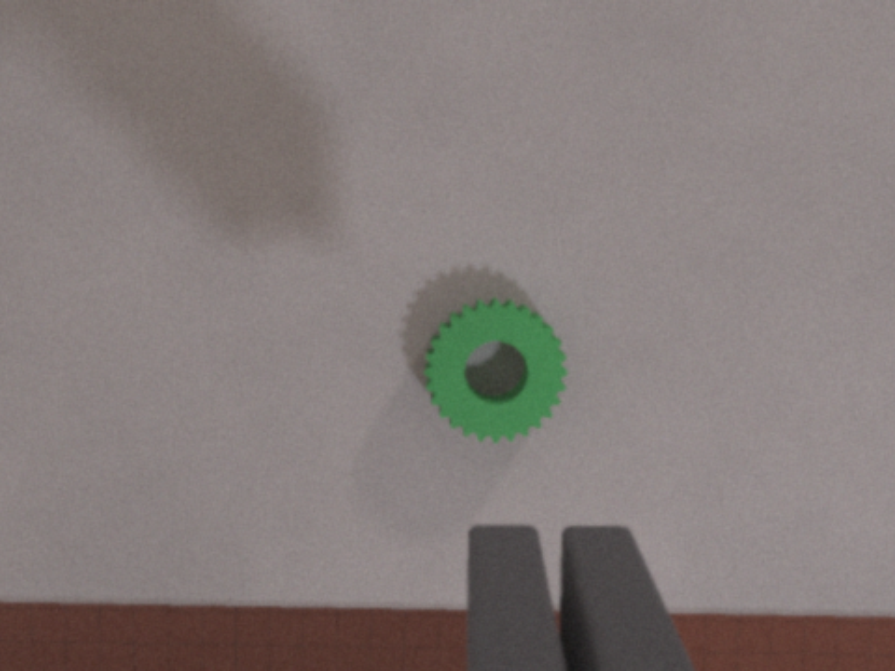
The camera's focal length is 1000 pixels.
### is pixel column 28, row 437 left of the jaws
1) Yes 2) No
1) Yes

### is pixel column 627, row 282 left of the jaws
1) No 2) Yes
1) No

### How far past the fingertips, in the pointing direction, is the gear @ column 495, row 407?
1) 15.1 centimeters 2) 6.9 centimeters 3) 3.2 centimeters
2) 6.9 centimeters

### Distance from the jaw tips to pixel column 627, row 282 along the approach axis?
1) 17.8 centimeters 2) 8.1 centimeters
2) 8.1 centimeters

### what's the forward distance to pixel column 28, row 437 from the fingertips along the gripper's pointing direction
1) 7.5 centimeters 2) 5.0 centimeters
1) 7.5 centimeters

